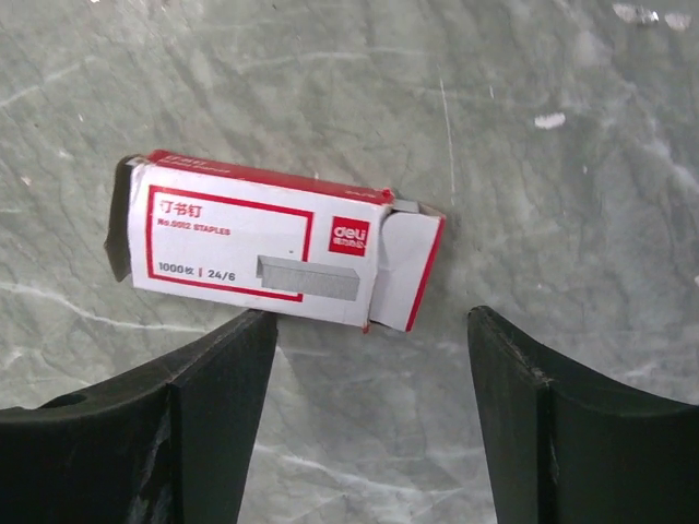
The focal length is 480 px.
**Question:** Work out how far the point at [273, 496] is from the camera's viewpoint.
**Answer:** 19 centimetres.

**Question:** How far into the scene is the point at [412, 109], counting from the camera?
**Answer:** 13 centimetres.

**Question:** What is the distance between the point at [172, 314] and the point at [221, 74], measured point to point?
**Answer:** 8 centimetres.

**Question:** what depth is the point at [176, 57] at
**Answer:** 13 centimetres.

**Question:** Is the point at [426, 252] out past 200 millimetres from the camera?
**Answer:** No.

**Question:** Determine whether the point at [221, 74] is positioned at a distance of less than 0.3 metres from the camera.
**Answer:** Yes.

